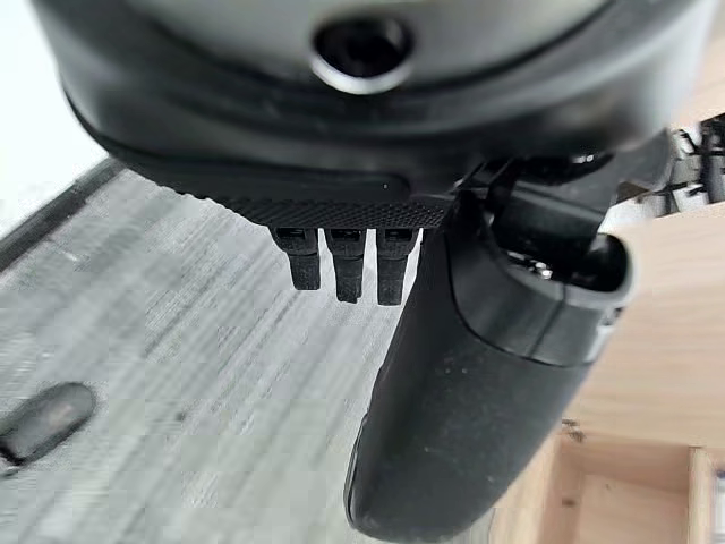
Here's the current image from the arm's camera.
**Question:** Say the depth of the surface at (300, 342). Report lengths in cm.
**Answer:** 66.4

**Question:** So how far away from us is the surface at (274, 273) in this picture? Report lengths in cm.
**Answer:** 64.5

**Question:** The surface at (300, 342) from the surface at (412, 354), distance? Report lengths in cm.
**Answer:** 62.6

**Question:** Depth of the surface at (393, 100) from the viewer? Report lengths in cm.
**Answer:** 4.7

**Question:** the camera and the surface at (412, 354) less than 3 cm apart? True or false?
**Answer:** false

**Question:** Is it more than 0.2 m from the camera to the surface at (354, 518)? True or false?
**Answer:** false

